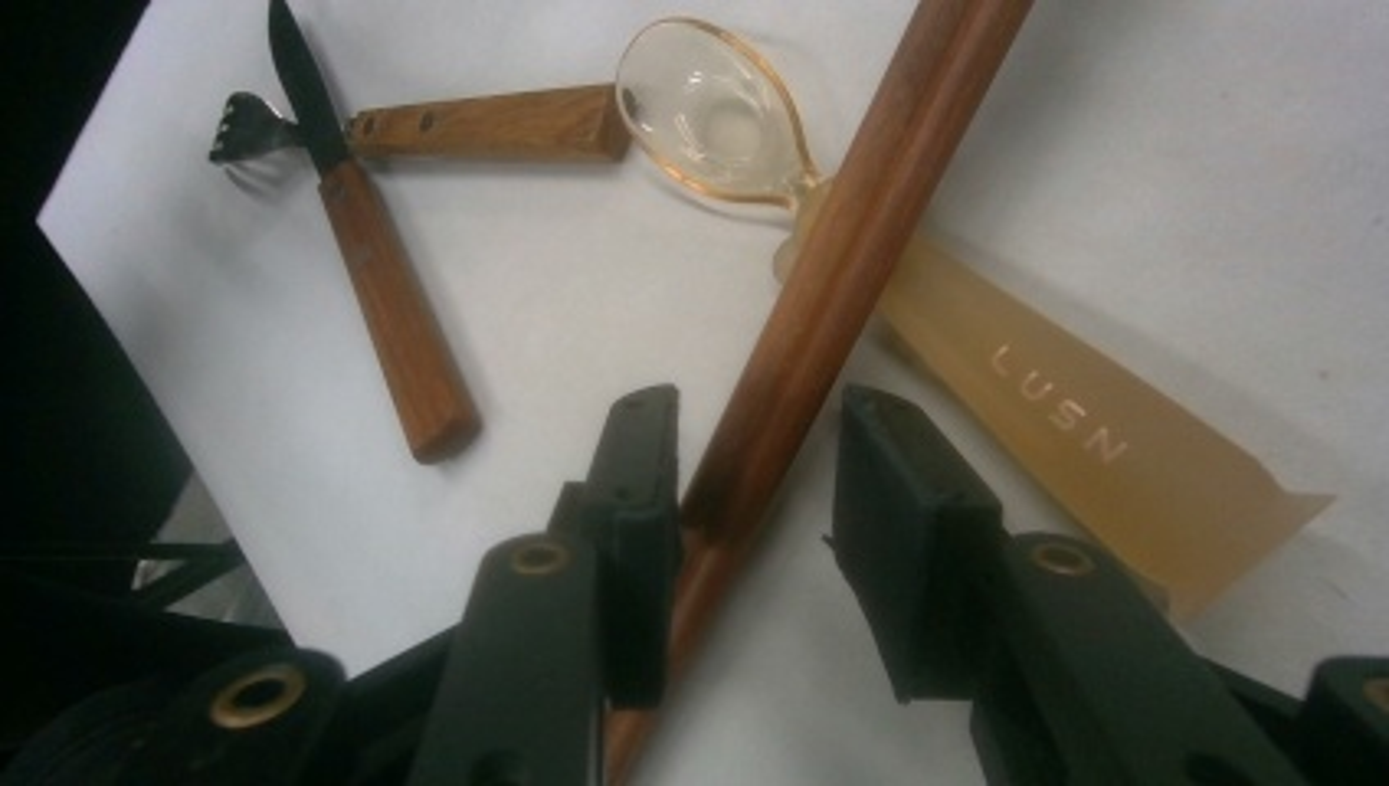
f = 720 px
When you look at this picture and think about how far things are from the camera, which would you say is nearer, the handle at pixel (437, 411) or the spoon at pixel (1125, 456)?
=> The spoon is nearer.
